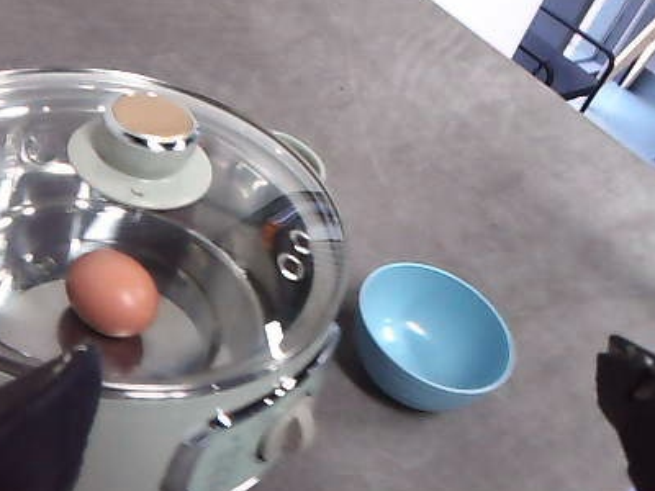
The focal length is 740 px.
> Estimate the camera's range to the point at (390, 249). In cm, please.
66.5
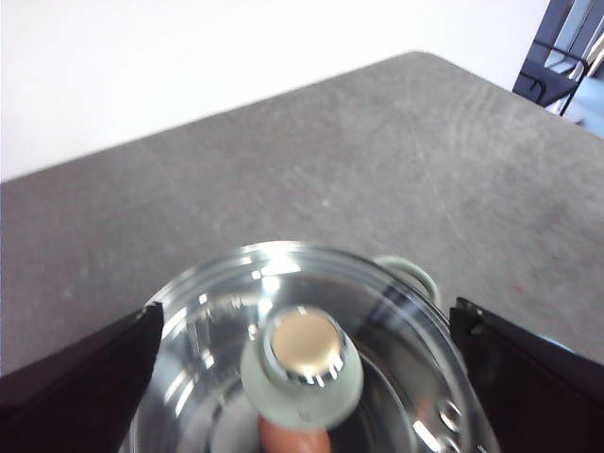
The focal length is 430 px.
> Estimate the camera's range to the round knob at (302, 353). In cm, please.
23.5
